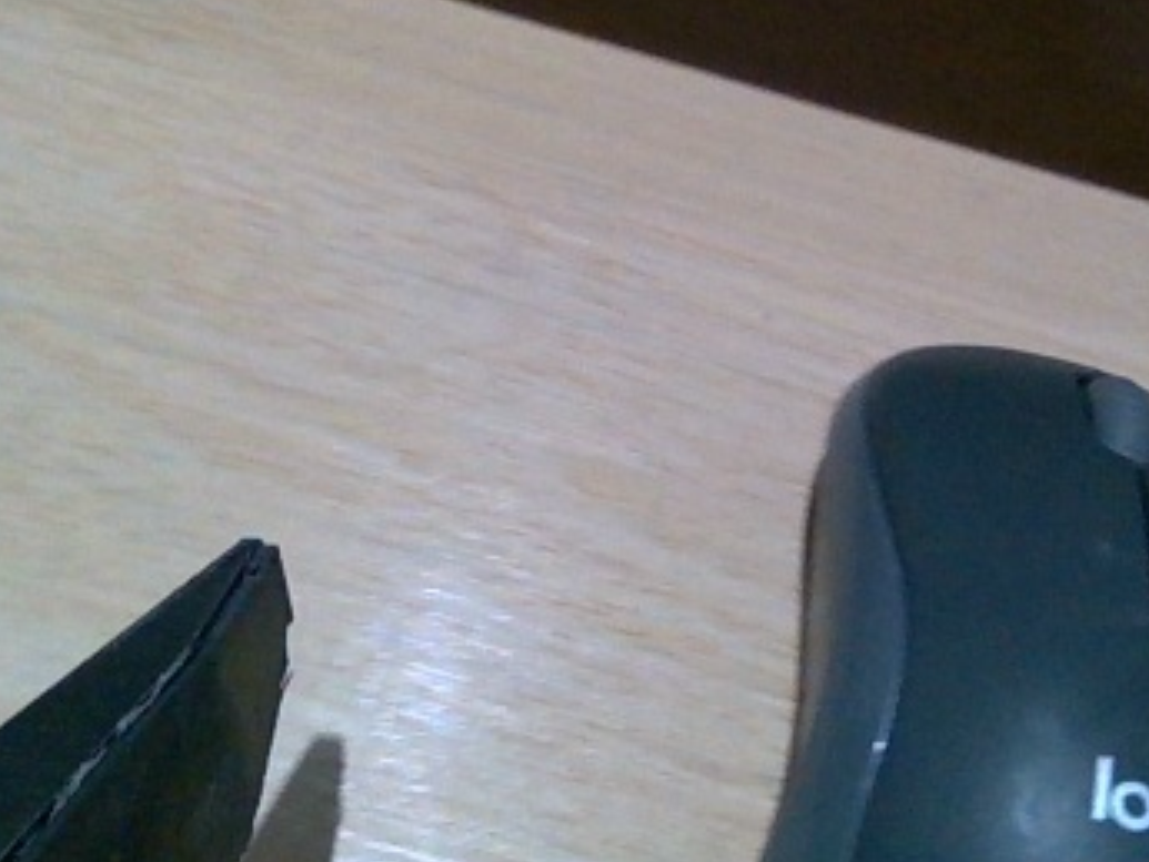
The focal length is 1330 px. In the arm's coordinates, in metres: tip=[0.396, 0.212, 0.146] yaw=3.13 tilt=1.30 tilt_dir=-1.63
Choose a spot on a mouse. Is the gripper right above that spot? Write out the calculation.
Mouse: pixel (1070, 780)
Going straight down, the gripper lands at: (701, 828)
Offset right in the picture ≈ 0.024 m
Offset up in the picture ≈ -0.008 m, after correcting for the viewing angle (in raw pixels, the point is above the landing spot)
Picture right, in the arm's axes = (cos(yaw), sin(yaw)) = (cos(3.13), sin(3.13)) = (-1.000, 0.012)
Picture up, in the arm's axes = (-sin(yaw), cos(yaw)) = (-0.012, -1.000)
Move = offset right * picture right + offset up * picture up = 0.024 * (-1.000, 0.012) + (-0.008) * (-0.012, -1.000) = (-0.024, 0.008) m
Target = tip + move = (0.396, 0.212) + (-0.024, 0.008) = (0.372, 0.220) m
Length of the move = sqrt((-0.024)^2 + 0.008^2) = 0.025 m
Lined up (within 0.02 m)? 0.025 >= 0.02, so no
